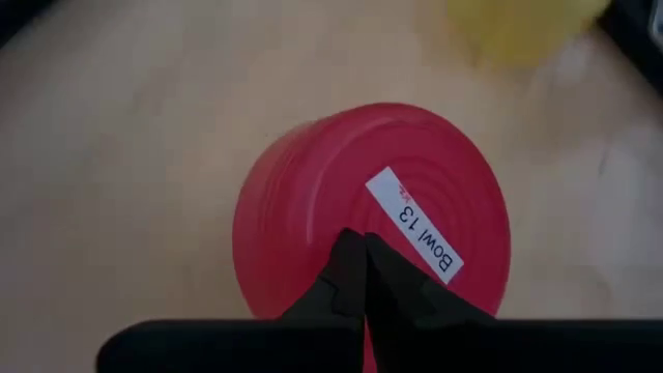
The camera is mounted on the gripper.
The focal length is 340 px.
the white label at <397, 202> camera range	11 centimeters.
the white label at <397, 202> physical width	1 centimeter.
